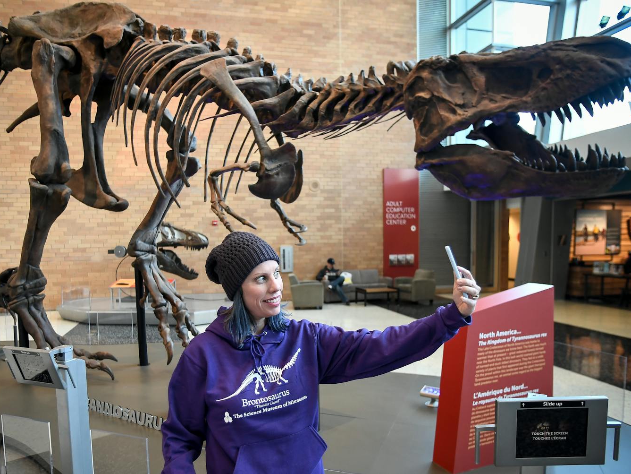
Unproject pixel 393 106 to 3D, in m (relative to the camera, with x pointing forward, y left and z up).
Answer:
(2.99, -0.50, 0.83)

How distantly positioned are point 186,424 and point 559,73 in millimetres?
2151

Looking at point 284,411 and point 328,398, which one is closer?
point 284,411

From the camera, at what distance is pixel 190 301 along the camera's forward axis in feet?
27.0

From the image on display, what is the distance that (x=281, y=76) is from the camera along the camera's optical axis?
3436mm

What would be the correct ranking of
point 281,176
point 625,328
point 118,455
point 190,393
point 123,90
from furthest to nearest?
1. point 625,328
2. point 123,90
3. point 281,176
4. point 118,455
5. point 190,393

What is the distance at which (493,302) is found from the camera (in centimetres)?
285

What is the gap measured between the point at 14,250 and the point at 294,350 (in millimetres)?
10070

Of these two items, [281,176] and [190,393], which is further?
[281,176]

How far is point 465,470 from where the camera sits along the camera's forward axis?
2820mm

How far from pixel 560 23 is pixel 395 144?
4257 mm

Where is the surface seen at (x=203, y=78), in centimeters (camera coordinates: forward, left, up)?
(323, 77, 109)

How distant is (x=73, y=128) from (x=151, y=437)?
8.72 m

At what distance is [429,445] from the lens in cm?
317

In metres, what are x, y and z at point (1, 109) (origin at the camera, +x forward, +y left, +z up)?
(9.46, 6.35, 2.56)

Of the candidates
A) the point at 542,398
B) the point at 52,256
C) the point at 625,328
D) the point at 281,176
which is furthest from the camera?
the point at 52,256

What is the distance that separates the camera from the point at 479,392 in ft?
9.31

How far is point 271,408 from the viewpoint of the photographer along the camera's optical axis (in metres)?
1.38

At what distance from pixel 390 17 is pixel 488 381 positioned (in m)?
10.5

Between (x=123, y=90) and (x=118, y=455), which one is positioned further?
(x=123, y=90)

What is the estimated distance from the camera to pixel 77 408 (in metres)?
2.16

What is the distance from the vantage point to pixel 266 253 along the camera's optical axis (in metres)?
1.47

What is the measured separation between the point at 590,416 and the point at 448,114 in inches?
63.4
